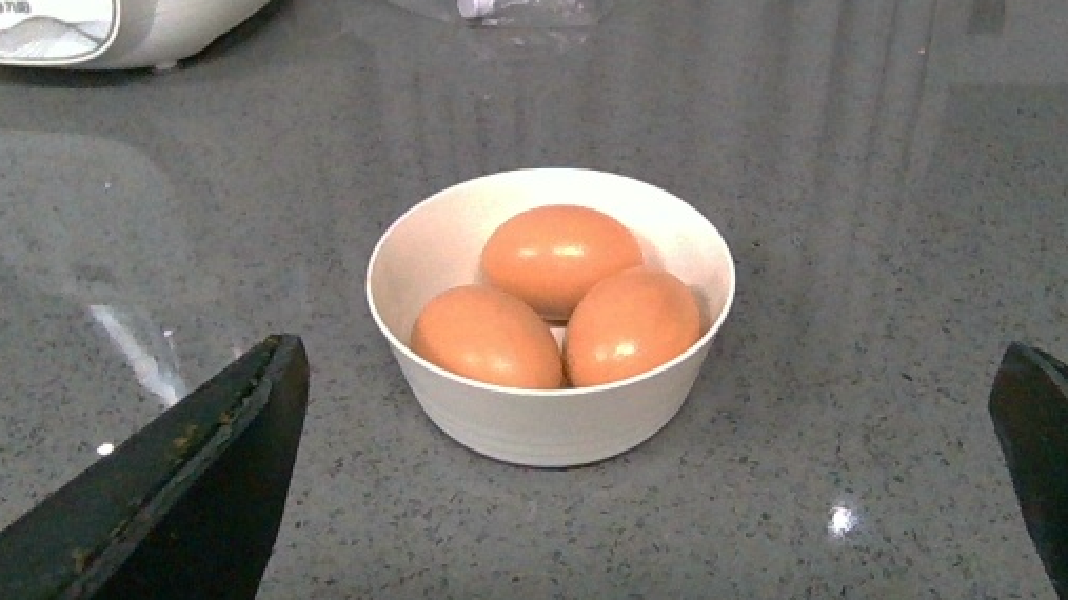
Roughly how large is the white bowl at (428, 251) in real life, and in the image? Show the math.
Actual size ~ 11.1 cm
Edge pixels: (373, 317), (725, 317)
Size in the image = 725 - 373 = 352 px
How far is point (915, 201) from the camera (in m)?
0.40
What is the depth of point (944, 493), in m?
0.26
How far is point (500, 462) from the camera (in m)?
0.27
